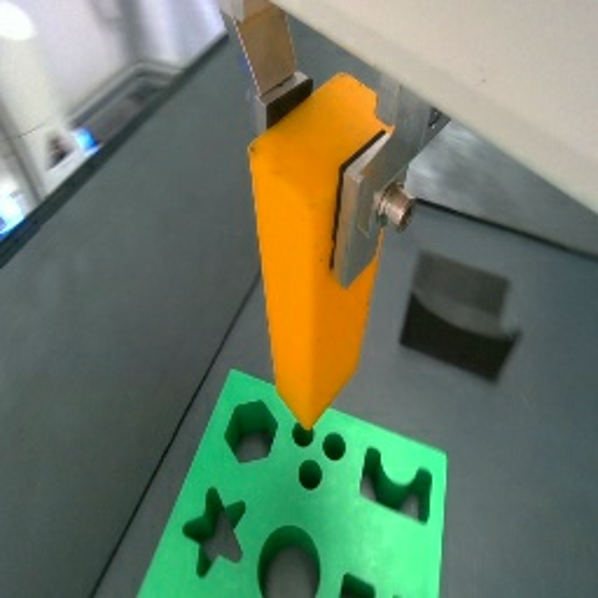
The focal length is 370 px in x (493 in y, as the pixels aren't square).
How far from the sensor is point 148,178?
0.44 m

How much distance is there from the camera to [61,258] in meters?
0.36

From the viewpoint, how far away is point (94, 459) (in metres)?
0.35

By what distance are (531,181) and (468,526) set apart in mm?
411

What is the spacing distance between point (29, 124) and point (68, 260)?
23.1cm

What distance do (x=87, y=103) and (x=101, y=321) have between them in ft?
2.23

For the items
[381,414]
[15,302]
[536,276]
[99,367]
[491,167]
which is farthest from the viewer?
[491,167]

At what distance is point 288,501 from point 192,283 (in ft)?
0.76

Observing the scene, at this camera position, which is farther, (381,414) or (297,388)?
(381,414)

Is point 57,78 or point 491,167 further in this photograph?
point 57,78

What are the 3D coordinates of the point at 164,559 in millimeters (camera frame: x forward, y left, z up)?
(308, 108, -165)

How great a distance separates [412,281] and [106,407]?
398 millimetres

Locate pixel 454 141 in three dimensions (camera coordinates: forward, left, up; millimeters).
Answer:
(584, -261, 193)

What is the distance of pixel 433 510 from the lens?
0.32 meters

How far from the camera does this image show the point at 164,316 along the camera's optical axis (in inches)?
16.70

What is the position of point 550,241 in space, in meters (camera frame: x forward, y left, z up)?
(0.552, -0.393, 0.068)

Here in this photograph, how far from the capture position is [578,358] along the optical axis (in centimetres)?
45.4

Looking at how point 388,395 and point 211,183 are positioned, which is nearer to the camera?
point 388,395

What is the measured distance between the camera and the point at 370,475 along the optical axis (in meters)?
0.38

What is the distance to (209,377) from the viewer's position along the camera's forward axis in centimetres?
45.5

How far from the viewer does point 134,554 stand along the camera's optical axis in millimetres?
356

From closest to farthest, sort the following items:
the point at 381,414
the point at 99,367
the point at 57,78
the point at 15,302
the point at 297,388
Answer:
the point at 297,388, the point at 15,302, the point at 99,367, the point at 381,414, the point at 57,78

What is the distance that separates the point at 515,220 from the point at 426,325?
0.26 metres
